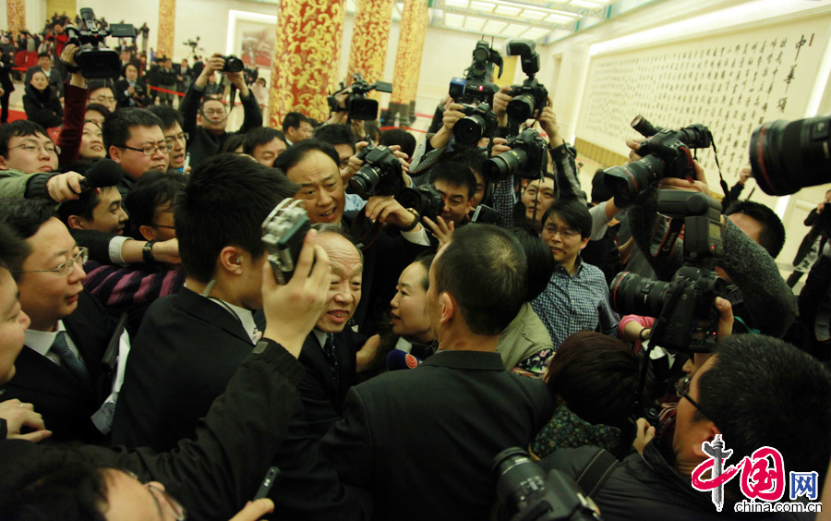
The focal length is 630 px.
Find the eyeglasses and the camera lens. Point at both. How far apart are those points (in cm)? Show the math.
Eyeglasses: pixel (64, 265), depth ≈ 115.5 cm
Camera lens: pixel (637, 295), depth ≈ 123.3 cm
Offset across the image ≈ 107.9 cm
Depth offset = 123.3 - 115.5 = 7.8 cm
Total distance = sqrt(offset across the image^2 + depth offset^2) = sqrt(107.9^2 + 7.8^2) = 108.2 cm
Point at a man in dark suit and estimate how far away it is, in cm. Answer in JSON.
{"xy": [332, 335], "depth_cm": 137.0}
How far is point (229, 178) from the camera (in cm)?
102.9
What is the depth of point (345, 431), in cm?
97.2
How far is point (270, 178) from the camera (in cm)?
105.1
